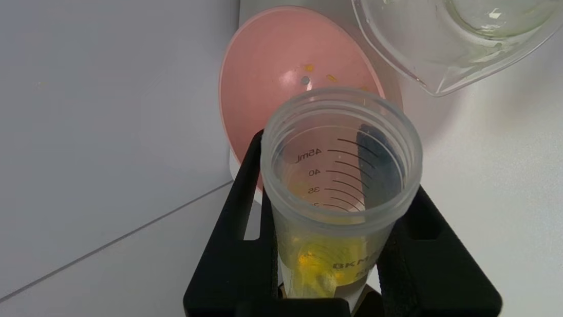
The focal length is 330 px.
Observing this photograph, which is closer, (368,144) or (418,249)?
(418,249)

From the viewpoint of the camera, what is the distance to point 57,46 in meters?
0.222

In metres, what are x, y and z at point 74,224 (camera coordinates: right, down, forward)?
(-0.181, 0.057, 0.296)

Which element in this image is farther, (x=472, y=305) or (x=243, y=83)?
(x=243, y=83)

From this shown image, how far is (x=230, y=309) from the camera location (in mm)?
66

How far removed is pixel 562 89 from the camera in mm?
185

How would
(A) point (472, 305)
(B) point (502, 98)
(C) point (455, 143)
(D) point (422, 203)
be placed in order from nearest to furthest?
(A) point (472, 305) < (D) point (422, 203) < (B) point (502, 98) < (C) point (455, 143)

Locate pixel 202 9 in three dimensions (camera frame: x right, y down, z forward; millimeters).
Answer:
(-70, -133, 293)

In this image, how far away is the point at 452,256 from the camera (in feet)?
0.238

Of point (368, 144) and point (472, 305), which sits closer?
point (472, 305)

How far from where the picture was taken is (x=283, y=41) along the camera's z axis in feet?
0.816

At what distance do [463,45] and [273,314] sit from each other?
214 millimetres

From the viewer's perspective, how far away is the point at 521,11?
0.182 m

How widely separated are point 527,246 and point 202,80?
0.307 meters

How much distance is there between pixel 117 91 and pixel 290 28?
0.489ft

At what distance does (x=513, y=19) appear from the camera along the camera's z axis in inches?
7.27

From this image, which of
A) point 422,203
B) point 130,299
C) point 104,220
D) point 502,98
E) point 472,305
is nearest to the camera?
point 472,305

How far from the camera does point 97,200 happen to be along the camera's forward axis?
303 mm

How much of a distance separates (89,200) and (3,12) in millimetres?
159

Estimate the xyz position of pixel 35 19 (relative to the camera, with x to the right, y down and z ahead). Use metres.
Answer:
(-0.153, -0.086, 0.207)

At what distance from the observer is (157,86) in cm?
29.7

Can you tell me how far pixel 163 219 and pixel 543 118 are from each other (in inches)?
14.19

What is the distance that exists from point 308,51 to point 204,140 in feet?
0.553
